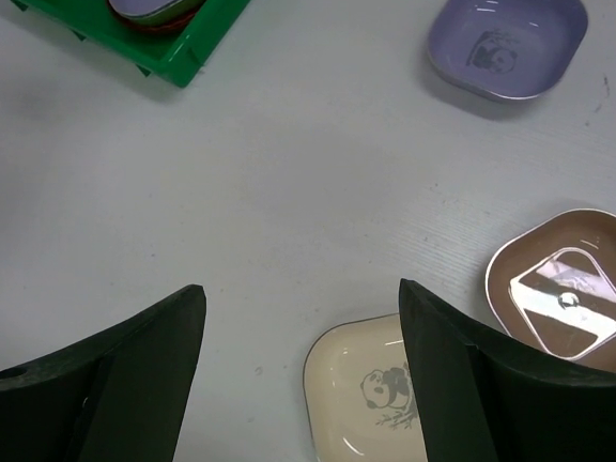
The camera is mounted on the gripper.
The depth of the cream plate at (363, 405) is 0.389 m.
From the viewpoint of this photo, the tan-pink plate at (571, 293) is 0.380 m away.
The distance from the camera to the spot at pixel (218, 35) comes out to 0.524 m.
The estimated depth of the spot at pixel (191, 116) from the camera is 0.514 m.
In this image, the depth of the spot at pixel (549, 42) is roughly 0.448 m.
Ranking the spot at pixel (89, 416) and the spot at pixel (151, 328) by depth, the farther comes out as the spot at pixel (151, 328).
